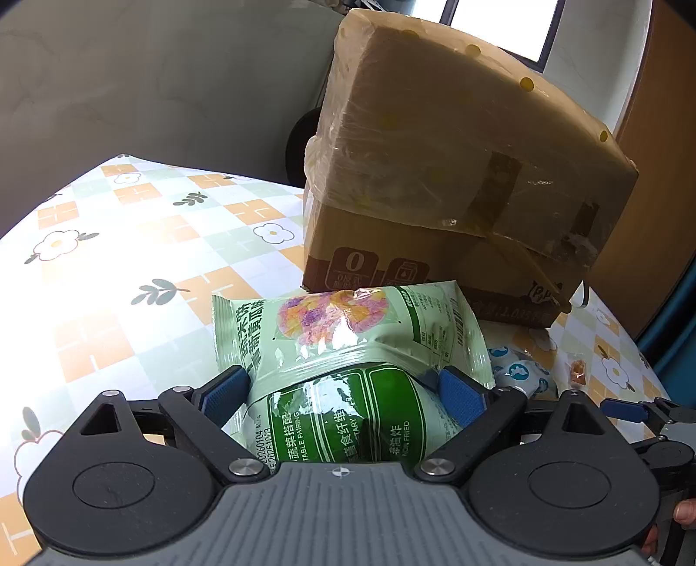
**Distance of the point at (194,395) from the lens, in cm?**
9.7 centimeters.

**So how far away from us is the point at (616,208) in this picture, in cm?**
22.8 centimeters.

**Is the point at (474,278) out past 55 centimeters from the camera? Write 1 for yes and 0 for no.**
0

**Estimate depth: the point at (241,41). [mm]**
873 millimeters.

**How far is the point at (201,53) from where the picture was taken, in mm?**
793 millimeters.

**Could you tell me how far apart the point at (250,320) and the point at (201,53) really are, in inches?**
44.1 inches.

